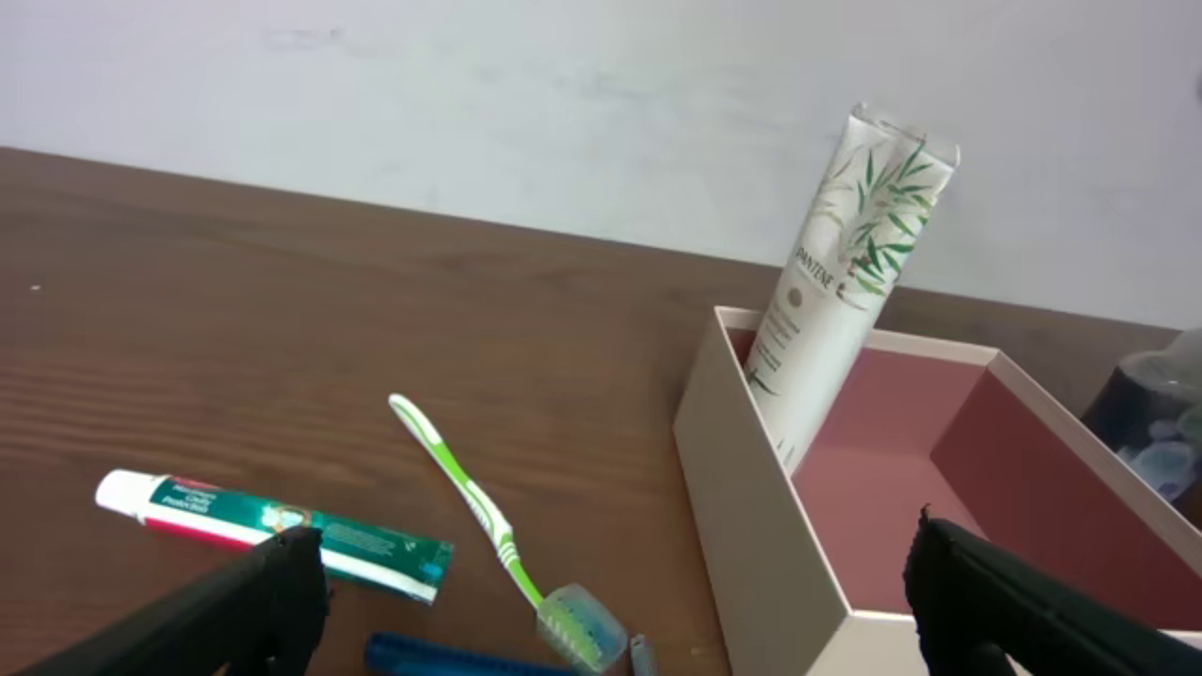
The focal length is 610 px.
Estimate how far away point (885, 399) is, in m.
0.39
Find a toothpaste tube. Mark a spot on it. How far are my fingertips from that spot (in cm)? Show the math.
Where the fingertips would meet: pixel (599, 555), depth ≈ 9.5 cm
Toothpaste tube: pixel (395, 560), depth ≈ 26.0 cm
Ahead = object depth - fingertip depth = 26.0 - 9.5 = 16.5 cm
Right of the fingertips ≈ -8.9 cm
Down from the fingertips ≈ 6.1 cm
Distance = √(ahead² + right² + down²) = √(16.5² + (-8.9)² + 6.1²) = 19.7 cm
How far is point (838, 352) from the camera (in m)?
0.28
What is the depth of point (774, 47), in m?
0.54
